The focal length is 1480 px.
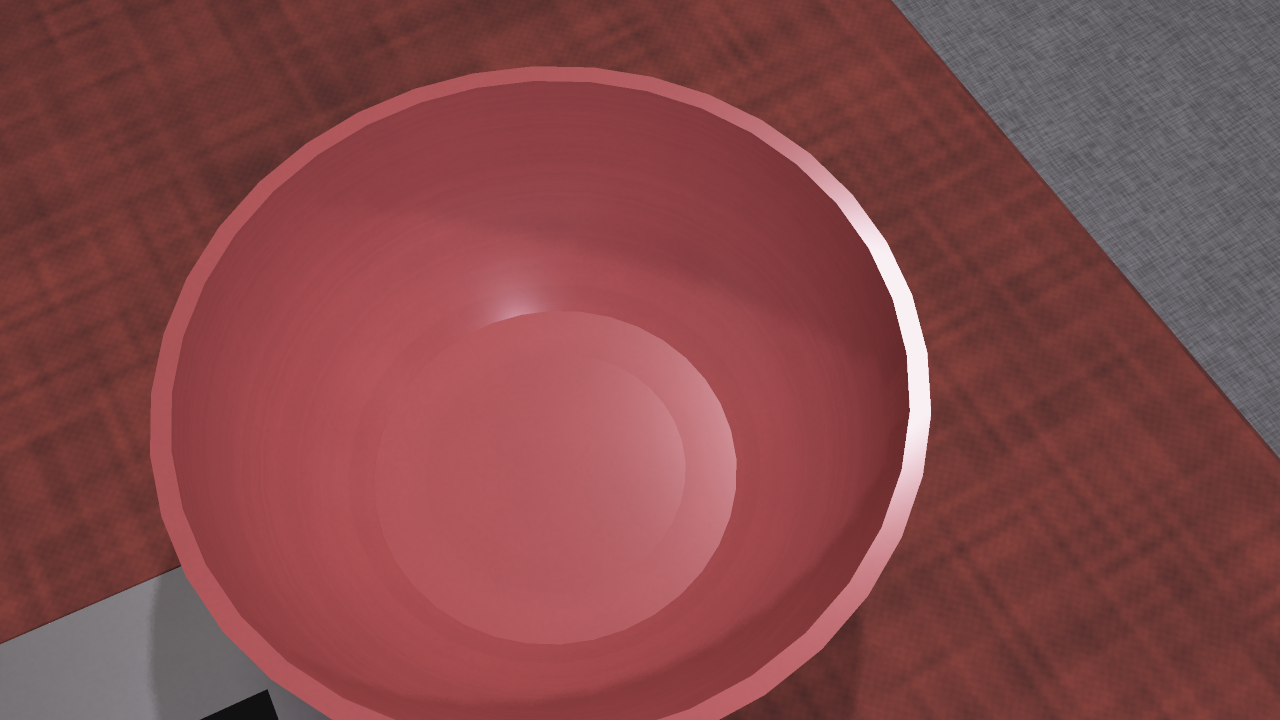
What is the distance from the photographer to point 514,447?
24.6cm

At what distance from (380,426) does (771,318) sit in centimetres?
6.8

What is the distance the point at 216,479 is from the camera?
21.9cm

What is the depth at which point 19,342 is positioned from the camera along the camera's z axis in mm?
264

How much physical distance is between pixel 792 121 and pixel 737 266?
0.163 ft

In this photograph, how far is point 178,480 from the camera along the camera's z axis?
8.15 inches

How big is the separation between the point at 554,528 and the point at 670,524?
0.74 inches

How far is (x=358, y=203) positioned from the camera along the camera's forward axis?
0.795ft

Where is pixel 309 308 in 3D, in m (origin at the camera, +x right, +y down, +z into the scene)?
(-0.054, -0.008, 0.241)

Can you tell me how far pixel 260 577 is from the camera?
216 millimetres

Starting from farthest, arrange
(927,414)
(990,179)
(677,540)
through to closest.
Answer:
(990,179)
(677,540)
(927,414)

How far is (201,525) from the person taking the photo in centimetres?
20.8

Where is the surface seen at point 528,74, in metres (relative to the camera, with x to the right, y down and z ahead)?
(-0.018, -0.046, 0.239)

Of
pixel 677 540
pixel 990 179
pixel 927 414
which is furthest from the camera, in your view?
pixel 990 179

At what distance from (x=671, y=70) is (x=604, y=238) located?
52mm

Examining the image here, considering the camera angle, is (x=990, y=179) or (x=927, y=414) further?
(x=990, y=179)

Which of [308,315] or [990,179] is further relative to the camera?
[990,179]

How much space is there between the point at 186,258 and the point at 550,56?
0.080 metres

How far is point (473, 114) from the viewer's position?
0.793 ft

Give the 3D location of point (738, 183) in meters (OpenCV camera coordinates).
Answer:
(0.016, -0.029, 0.241)

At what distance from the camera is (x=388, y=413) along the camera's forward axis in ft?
0.816
